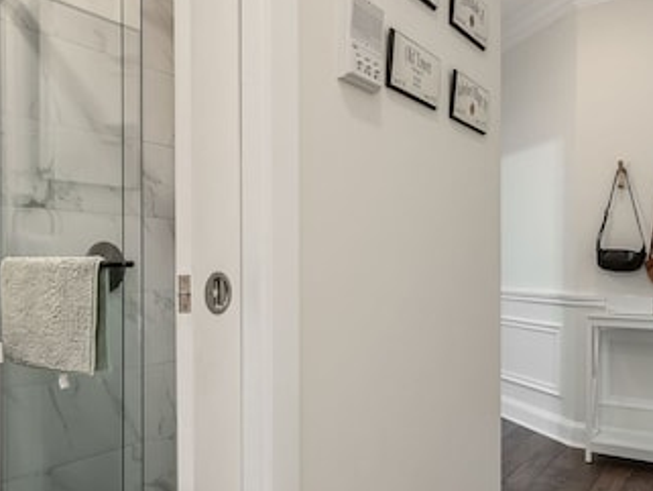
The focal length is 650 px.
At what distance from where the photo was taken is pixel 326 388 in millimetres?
1251

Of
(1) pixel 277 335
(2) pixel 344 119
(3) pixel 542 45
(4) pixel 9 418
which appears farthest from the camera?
(3) pixel 542 45

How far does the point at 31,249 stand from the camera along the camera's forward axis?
6.85ft

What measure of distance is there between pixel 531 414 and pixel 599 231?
4.37 feet

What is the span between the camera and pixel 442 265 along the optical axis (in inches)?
69.6

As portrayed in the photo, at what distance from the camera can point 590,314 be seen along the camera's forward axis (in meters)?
3.82

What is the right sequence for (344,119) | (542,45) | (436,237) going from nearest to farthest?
(344,119) < (436,237) < (542,45)

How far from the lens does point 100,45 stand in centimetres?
220

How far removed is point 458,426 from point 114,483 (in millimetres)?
1192

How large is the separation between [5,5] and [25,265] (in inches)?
36.1

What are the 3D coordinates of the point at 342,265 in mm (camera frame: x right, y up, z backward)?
(28, -42, -1312)

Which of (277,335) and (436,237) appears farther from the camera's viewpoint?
(436,237)

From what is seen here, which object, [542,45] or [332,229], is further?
[542,45]

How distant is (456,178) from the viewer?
73.3 inches

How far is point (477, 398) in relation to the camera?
2.01 m

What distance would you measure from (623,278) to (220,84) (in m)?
3.43

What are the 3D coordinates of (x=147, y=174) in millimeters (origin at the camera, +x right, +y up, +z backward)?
(-614, 241, -2174)

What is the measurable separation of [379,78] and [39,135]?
1330 mm

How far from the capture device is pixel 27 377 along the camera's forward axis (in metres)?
2.09

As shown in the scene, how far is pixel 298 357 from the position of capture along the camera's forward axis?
45.5 inches

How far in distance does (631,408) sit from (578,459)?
41 centimetres

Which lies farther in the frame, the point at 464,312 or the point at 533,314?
the point at 533,314

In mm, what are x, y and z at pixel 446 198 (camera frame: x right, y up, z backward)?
(313, 122, -1796)
